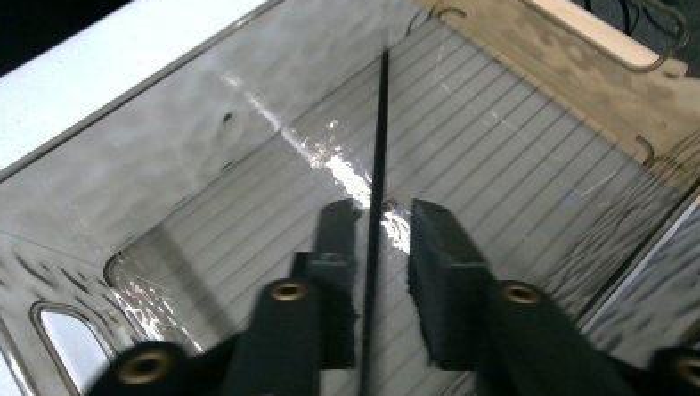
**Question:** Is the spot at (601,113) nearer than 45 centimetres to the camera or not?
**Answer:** yes

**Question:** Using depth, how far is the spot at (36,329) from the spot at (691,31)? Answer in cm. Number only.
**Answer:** 26.6

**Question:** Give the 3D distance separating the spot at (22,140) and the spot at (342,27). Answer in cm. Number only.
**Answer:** 19.7

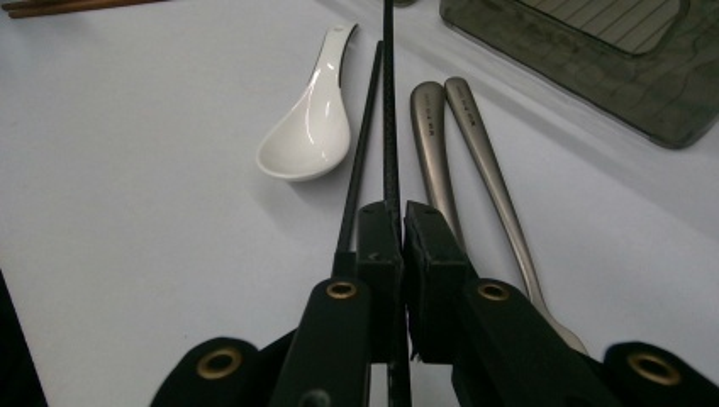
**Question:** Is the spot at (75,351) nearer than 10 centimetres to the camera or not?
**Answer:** no

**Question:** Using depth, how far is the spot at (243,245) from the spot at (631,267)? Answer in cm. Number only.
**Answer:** 15.7

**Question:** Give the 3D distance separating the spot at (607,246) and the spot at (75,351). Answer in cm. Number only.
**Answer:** 21.7

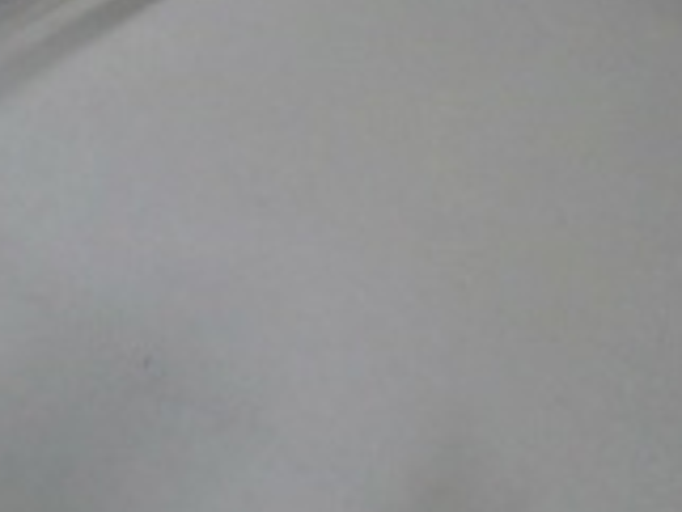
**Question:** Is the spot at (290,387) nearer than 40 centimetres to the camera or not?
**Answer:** yes

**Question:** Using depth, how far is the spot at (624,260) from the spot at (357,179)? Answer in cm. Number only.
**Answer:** 6.2

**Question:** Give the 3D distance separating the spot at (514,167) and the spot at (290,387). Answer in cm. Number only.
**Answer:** 9.3

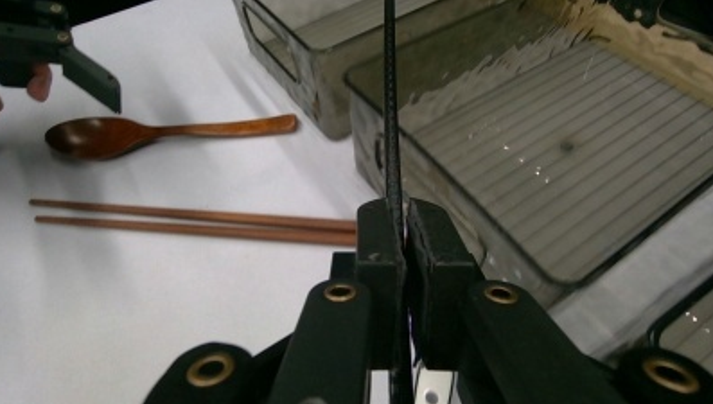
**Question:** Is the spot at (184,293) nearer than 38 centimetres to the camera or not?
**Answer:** yes

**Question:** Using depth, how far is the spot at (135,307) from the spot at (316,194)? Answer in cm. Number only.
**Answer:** 12.6

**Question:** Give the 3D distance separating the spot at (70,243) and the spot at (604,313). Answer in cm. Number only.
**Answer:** 32.2

